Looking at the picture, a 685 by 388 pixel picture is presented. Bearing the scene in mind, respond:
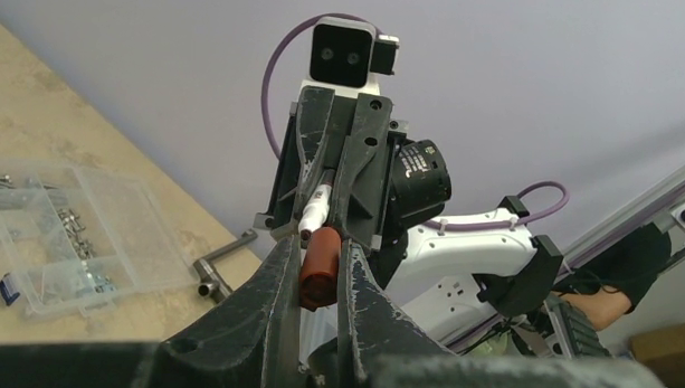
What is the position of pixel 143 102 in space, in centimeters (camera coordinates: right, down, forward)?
(-34.8, -16.1, 83.3)

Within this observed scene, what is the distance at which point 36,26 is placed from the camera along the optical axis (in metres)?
0.79

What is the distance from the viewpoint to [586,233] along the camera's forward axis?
0.87m

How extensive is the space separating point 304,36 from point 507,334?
599mm

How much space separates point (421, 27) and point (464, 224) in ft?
1.28

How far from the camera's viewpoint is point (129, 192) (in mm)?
749

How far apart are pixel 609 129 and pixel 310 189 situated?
0.74 metres

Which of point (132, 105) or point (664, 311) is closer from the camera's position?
point (132, 105)

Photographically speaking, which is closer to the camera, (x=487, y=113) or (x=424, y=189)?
(x=424, y=189)

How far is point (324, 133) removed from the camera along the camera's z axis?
0.923 ft

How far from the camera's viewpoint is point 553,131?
31.55 inches

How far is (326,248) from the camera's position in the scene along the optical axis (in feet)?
0.47

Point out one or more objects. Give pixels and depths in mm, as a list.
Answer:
- cap (320, 274): 129 mm

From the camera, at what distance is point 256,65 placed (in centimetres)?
79.9

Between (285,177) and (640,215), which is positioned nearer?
(285,177)

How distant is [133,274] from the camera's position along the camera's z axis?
622 millimetres

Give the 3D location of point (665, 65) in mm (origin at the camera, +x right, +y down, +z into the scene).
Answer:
(513, -204, 742)

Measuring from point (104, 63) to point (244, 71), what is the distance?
0.24 m
